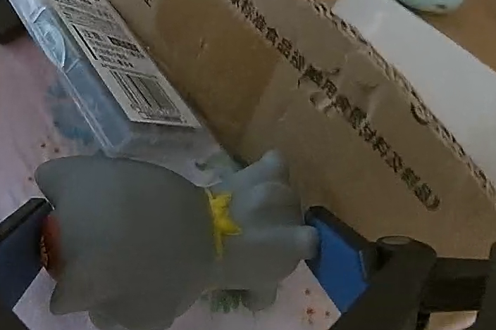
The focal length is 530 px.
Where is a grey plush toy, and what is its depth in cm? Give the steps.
Position in the image: (135, 240)
Edge pixels: (44, 248), (316, 235)
Size in pixels = √((316 - 44)² + (248 - 235)²) = 272 px
True size ≈ 6.5 cm
Distance = focal length × true size / size in pixels = 530 × 6.5 / 272 = 12.7 cm
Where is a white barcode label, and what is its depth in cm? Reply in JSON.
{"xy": [147, 98], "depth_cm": 16.0}
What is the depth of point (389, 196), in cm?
13.4
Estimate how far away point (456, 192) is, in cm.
11.6
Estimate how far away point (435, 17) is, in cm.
25.6
